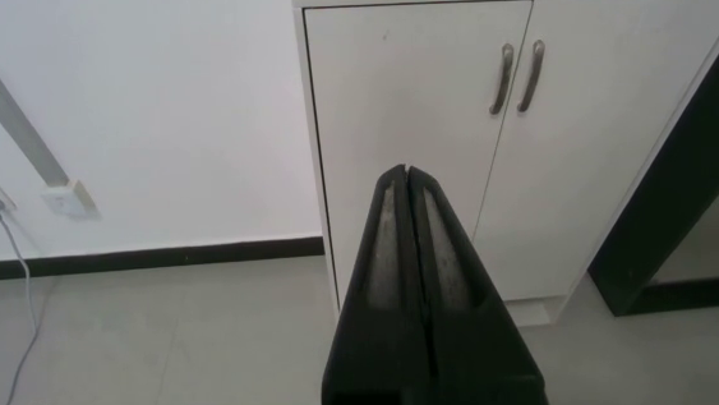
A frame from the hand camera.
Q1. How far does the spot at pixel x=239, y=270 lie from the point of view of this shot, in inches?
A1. The camera is 44.2in from the spot at pixel x=239, y=270.

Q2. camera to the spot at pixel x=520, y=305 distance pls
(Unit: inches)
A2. Close to 39.8in.

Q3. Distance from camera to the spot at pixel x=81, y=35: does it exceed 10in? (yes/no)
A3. yes

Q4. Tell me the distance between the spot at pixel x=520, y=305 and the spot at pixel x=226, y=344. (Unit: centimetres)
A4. Approximately 70.9cm.

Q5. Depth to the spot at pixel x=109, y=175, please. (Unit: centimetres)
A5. I'd say 91.3cm.

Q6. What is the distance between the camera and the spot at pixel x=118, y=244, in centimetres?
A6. Close to 106.6cm.

